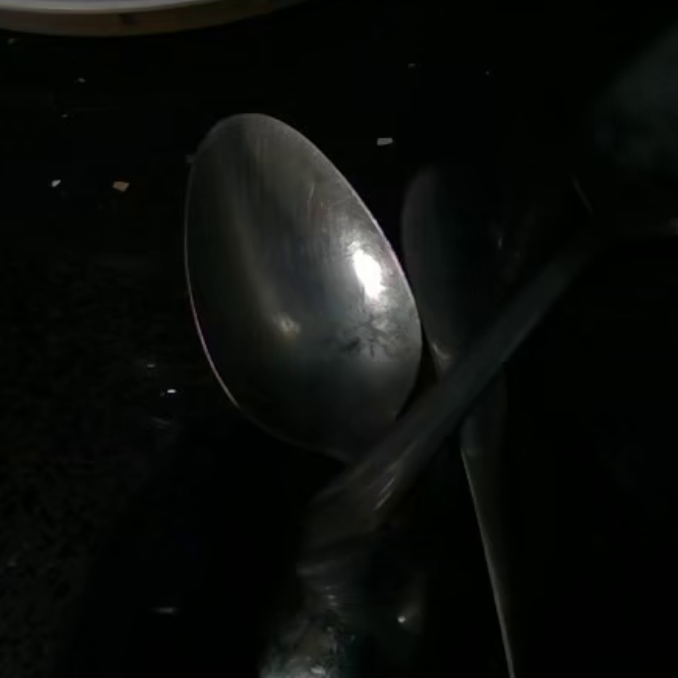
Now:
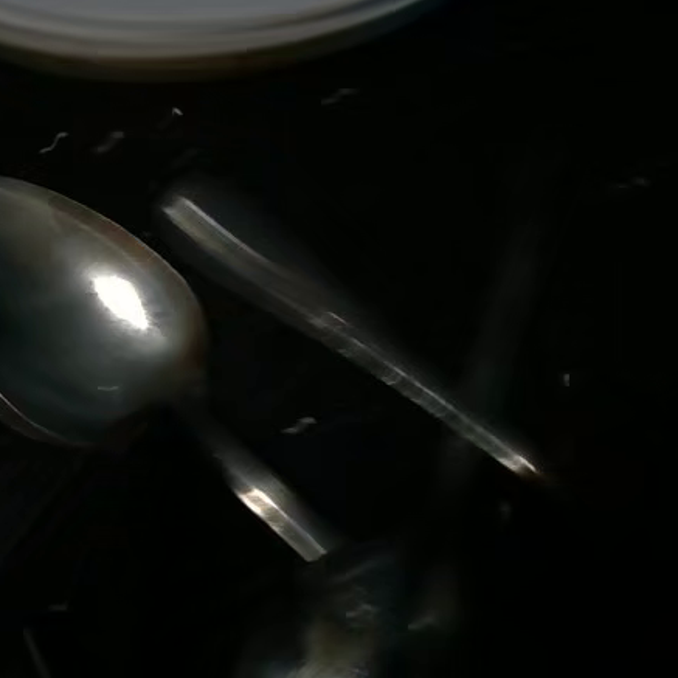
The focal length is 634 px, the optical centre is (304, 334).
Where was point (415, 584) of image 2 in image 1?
on the gripper
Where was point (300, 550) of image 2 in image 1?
moved
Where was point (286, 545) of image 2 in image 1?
moved
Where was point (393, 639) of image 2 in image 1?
on the gripper
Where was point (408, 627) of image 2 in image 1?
on the gripper
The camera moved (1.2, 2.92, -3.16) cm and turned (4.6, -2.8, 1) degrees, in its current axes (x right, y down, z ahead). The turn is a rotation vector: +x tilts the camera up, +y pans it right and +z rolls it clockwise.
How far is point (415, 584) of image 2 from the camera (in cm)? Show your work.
Match in image 1: it moves with the camera, so can't triangulate
Estimated depth: about 8.4 cm
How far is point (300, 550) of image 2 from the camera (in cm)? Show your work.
Match in image 1: it moved, so can't triangulate
Estimated depth: about 9.1 cm
